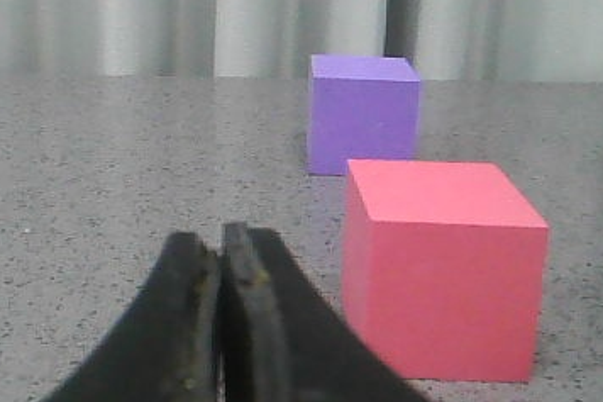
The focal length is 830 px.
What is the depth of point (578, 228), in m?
0.428
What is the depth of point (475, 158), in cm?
52.7
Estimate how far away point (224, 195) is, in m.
0.460
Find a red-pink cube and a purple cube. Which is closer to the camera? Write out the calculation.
Red-pink cube: pixel (444, 240), depth ≈ 28.4 cm
Purple cube: pixel (365, 99), depth ≈ 47.9 cm
Comparison: 28.4 < 47.9
Closer: red-pink cube
